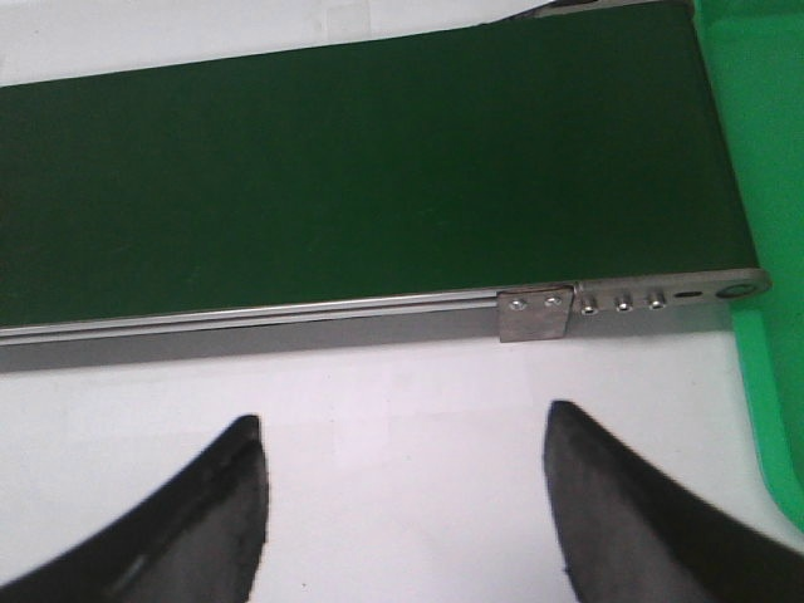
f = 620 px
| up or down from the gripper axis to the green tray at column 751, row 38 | up |
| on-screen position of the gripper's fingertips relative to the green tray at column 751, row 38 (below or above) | below |
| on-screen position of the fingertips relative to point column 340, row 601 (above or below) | above |
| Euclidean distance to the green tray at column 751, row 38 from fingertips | 39.5 cm |
